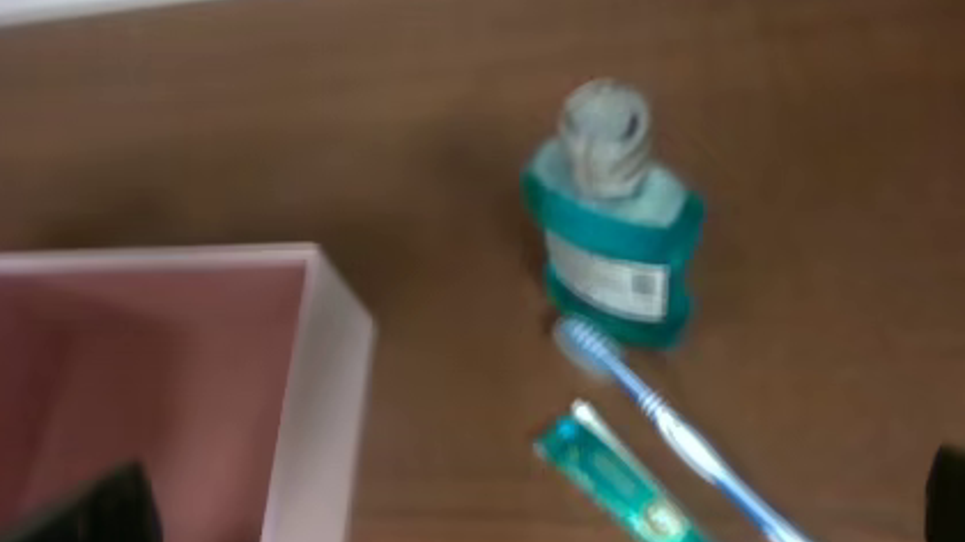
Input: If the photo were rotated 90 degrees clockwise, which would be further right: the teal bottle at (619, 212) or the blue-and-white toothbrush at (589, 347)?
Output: the teal bottle
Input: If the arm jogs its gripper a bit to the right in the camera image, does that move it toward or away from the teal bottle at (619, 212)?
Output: toward
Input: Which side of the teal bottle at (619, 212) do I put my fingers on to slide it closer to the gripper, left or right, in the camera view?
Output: right
